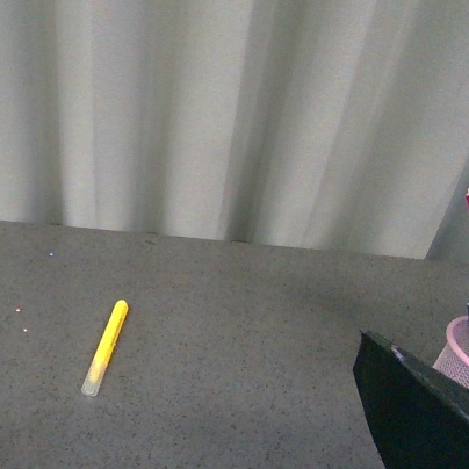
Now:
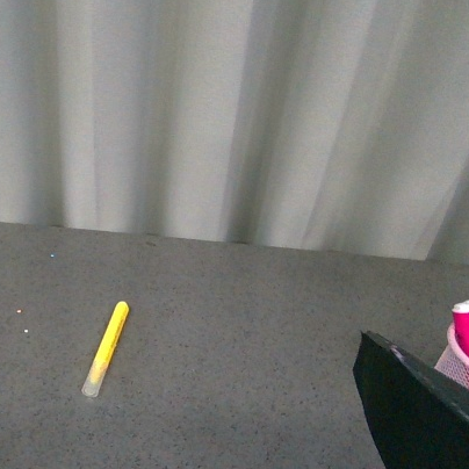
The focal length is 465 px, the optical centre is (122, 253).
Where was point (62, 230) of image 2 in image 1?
[61, 228]
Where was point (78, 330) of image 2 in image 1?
[77, 329]
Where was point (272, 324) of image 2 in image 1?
[271, 323]
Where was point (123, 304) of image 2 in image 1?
[122, 303]
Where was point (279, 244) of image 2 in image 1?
[279, 243]
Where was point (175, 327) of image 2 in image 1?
[175, 326]
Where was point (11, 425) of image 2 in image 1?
[10, 424]
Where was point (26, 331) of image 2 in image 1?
[25, 330]
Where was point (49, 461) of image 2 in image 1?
[48, 460]
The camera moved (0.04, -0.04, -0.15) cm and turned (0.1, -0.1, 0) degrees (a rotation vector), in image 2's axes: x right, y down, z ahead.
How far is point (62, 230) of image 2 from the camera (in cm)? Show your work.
In image 1: (61, 228)
Lens distortion: small
Without the rotation = (61, 228) rotated by (-0.1, 0.1, 0) degrees = (62, 229)
Parallax in y = 229 − 230 = -1 px, too small to triangulate
Estimated depth ≈ 70.1 cm
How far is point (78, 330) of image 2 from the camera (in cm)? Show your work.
In image 1: (77, 329)
Lens distortion: small
Without the rotation = (77, 329) rotated by (-0.1, 0.1, 0) degrees = (78, 330)
Parallax in x = 78 − 78 = 0 px, too small to triangulate
Estimated depth ≈ 50.8 cm
